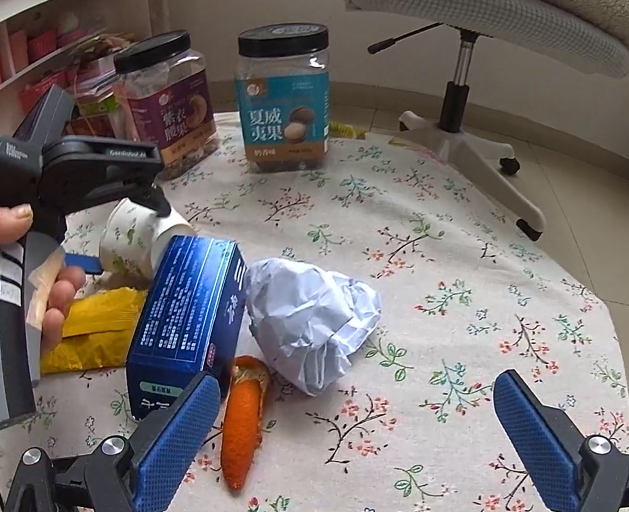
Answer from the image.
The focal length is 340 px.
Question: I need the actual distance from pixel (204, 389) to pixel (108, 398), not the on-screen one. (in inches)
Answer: 6.6

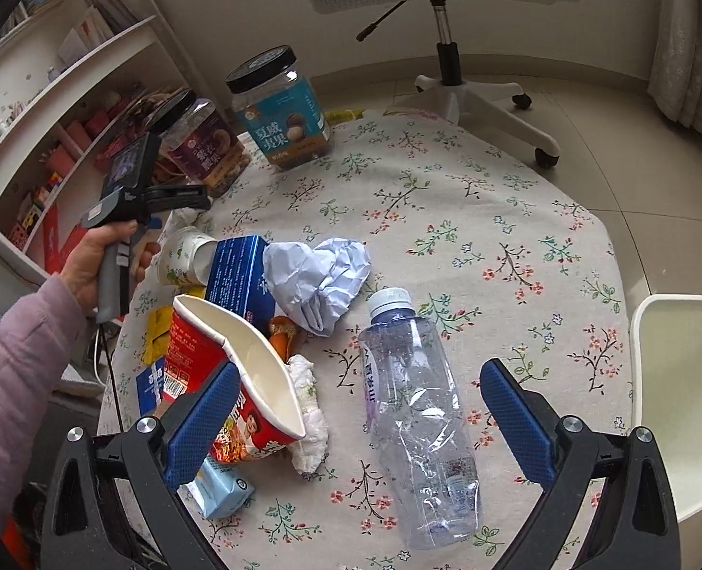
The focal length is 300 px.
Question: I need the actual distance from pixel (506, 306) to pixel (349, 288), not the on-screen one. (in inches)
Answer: 5.3

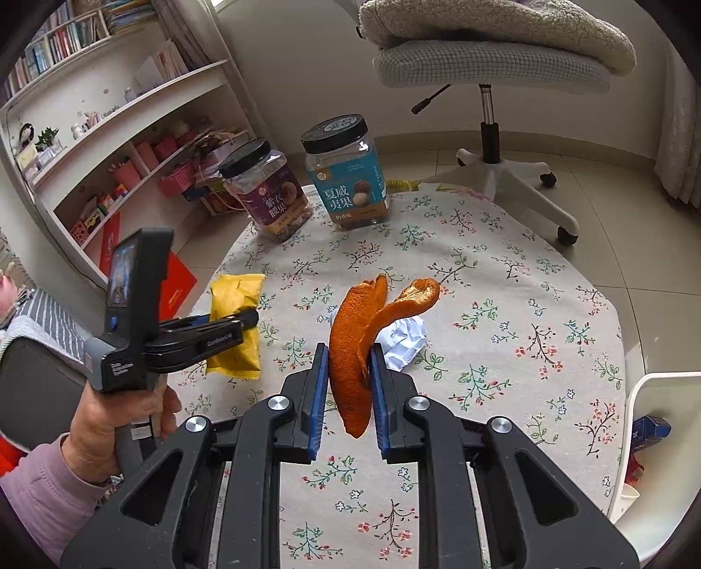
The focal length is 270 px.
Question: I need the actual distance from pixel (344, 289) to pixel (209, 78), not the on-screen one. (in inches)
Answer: 48.6

